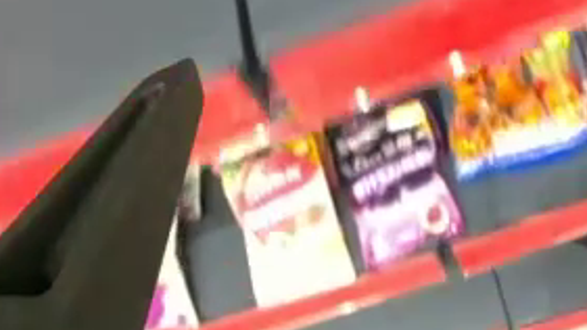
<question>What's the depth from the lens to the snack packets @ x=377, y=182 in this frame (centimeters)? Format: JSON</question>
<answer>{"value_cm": 71.7}</answer>
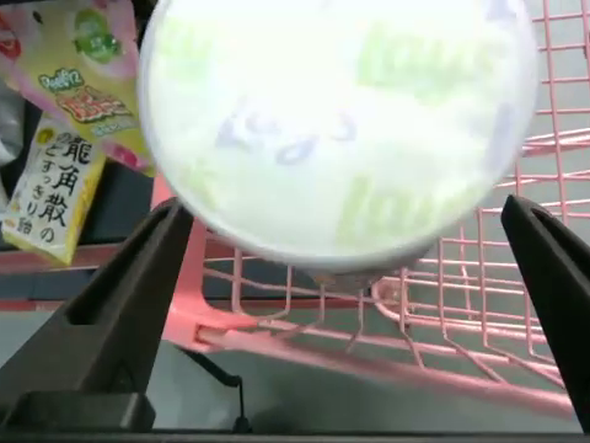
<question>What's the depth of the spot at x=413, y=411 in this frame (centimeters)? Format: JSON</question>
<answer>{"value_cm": 78.7}</answer>
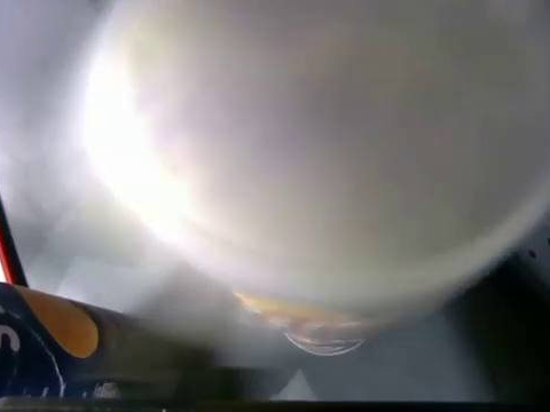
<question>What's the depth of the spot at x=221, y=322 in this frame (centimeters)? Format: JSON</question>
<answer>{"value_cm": 23.0}</answer>
